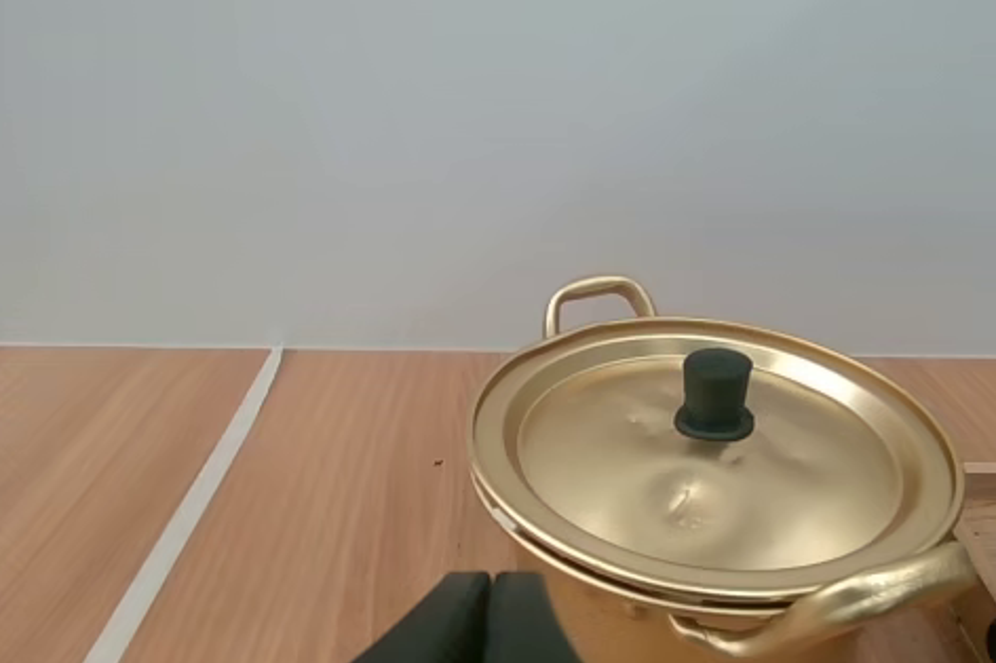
To centre the black knob in the frame, would a right or left pan of the camera help?
Options: left | right
right
Which side edge of the frame is the black knob farthest from: right or left?
Options: right | left
left
